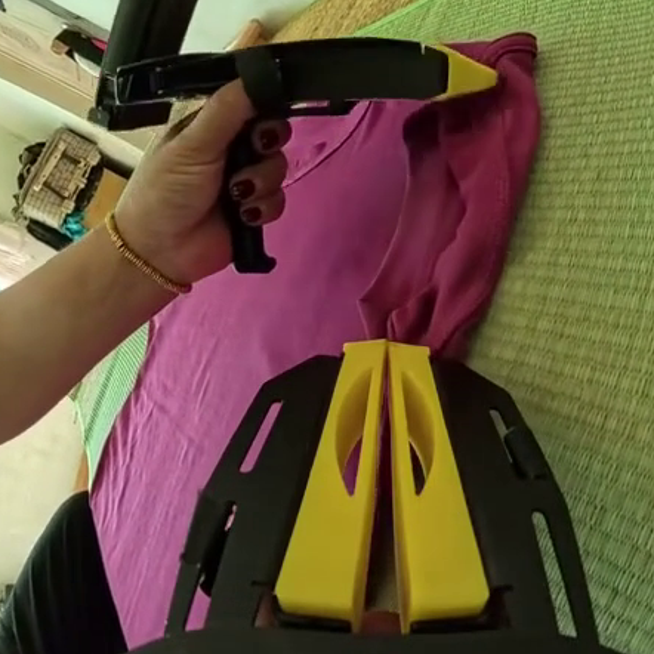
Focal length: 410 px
| the spot at [533, 286] distance from lens (centimeters) | 17.8 |
| range to the spot at [51, 454] (centimeters) | 335.5 |
| the spot at [190, 326] observed depth (centimeters) | 51.0 |
| camera-to-spot at [71, 441] distance (centimeters) | 345.7 |
| measured depth of the spot at [92, 576] (centimeters) | 53.7 |
| the spot at [481, 104] range from camera (centimeters) | 22.7 |
